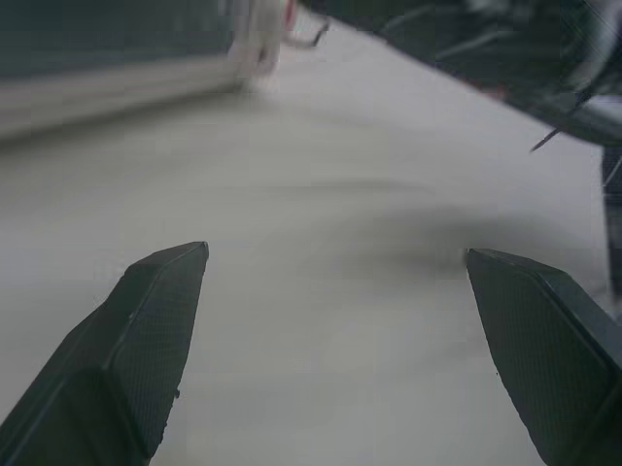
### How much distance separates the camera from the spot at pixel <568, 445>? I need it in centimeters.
6.4

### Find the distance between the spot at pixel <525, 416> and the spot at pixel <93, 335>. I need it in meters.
0.080

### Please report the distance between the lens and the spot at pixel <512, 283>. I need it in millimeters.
80

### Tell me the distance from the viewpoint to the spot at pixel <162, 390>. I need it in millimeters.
72

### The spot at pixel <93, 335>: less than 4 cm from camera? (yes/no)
No.

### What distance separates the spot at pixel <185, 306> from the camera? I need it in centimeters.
8.4

